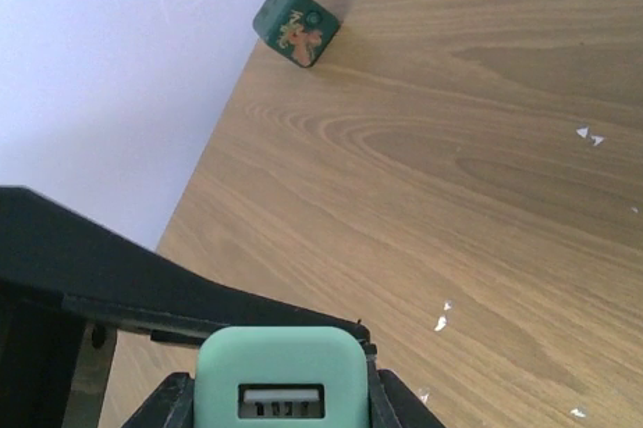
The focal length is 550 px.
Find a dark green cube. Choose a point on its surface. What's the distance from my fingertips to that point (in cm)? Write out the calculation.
Where the fingertips would meet: pixel (282, 401), depth ≈ 9.6 cm
Dark green cube: pixel (291, 24), depth ≈ 49.4 cm
Ahead = object depth − fingertip depth = 49.4 − 9.6 = 39.8 cm
Right of the fingertips ≈ 1.1 cm
Down from the fingertips ≈ -20.6 cm
Total distance = √(ahead² + right² + down²) = √(39.8² + 1.1² + (-20.6)²) = 44.8 cm
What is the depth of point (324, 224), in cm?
41.7
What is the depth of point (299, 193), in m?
0.461
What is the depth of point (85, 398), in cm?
14.1
